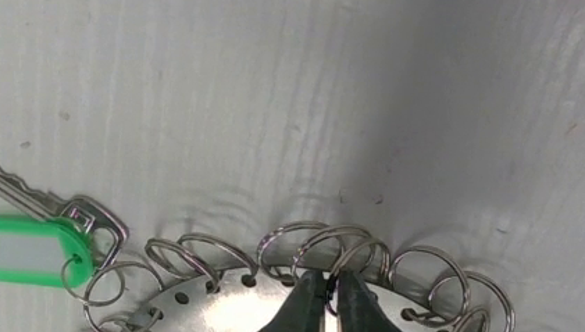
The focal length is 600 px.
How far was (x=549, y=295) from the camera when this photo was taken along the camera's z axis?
0.150 metres

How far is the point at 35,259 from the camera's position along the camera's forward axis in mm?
186

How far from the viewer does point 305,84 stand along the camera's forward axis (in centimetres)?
14.3

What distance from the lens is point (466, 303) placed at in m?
0.155

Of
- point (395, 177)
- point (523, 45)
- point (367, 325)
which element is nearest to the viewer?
point (367, 325)

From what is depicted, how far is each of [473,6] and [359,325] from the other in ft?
0.234

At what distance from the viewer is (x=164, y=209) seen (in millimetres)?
168

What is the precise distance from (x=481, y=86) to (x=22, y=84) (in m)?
0.116

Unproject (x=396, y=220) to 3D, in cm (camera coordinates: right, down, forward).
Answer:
(2.7, 1.4, 15.2)

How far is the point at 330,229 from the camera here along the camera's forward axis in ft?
0.514

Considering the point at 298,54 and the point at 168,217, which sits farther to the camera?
the point at 168,217

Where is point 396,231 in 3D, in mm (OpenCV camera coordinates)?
(27, 17, 153)

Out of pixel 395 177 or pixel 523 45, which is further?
pixel 395 177

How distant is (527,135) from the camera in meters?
0.135

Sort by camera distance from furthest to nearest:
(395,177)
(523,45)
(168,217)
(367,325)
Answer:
(168,217), (395,177), (523,45), (367,325)

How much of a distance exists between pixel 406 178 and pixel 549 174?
0.034 meters

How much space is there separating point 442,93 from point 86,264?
114 mm

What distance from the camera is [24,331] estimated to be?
0.205 metres

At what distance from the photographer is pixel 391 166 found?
0.480 ft

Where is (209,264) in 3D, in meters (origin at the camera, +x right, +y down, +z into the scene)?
(-0.024, 0.028, 0.172)

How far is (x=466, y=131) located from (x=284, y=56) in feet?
0.150

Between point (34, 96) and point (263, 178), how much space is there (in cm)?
6.4
